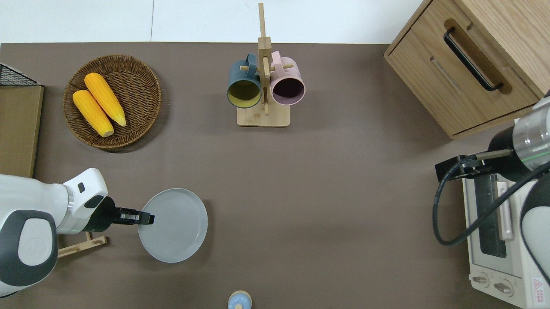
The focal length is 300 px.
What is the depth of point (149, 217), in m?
0.703
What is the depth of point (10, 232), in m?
0.418
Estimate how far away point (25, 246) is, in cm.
42.6
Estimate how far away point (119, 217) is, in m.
0.612
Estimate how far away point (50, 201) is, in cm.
49.3
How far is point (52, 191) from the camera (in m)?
0.504
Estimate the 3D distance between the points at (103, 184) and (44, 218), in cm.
10.2
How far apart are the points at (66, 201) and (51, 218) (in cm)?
4.5
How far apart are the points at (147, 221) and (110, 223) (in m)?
0.115
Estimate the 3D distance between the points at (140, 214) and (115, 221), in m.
0.054
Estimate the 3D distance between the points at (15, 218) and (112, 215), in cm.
17.6
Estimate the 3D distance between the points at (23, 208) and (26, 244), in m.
0.060
